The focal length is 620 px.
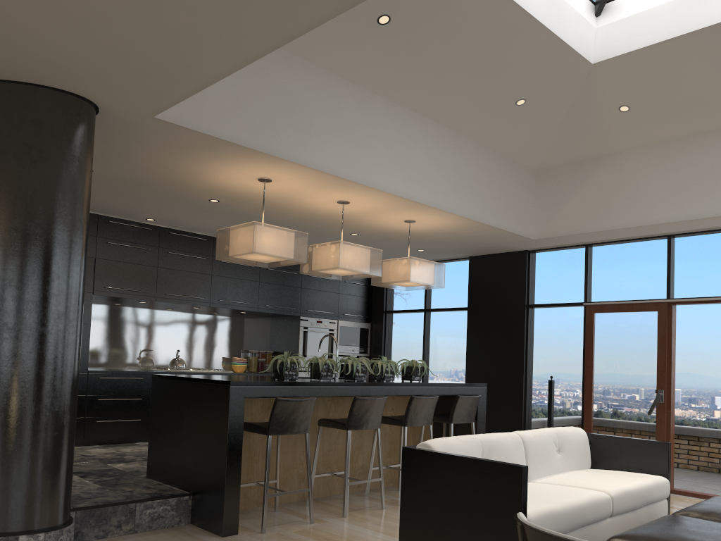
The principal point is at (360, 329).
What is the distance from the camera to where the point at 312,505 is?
4.72 metres

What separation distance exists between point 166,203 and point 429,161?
2.63 meters

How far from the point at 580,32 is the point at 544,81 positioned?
1.59 ft

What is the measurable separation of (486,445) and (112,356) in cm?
527

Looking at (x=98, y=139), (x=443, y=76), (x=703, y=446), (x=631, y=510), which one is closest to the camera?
(x=631, y=510)

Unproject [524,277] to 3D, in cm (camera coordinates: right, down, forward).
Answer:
(206, -66, 784)

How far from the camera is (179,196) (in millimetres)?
5912

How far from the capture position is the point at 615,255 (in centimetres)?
713

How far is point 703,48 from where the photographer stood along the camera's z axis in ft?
16.4

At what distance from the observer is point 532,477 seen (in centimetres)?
425

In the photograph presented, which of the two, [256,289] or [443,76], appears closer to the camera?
[443,76]

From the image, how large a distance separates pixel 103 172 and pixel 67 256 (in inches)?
73.6

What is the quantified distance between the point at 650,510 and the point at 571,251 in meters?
3.98

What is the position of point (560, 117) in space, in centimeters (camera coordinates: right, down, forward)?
(201, -213, 623)

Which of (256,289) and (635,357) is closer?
(635,357)

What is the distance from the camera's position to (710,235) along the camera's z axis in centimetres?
643

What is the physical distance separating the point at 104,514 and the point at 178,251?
397cm

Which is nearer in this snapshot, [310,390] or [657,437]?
[310,390]

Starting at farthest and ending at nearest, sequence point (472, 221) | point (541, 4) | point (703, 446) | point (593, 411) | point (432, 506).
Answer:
point (703, 446) > point (593, 411) > point (472, 221) > point (541, 4) > point (432, 506)

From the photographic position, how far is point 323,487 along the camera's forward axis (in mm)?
5661

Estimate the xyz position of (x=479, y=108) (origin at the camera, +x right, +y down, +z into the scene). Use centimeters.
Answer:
(112, -208, 585)

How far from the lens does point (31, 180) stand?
351 cm

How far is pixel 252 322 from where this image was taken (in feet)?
29.5
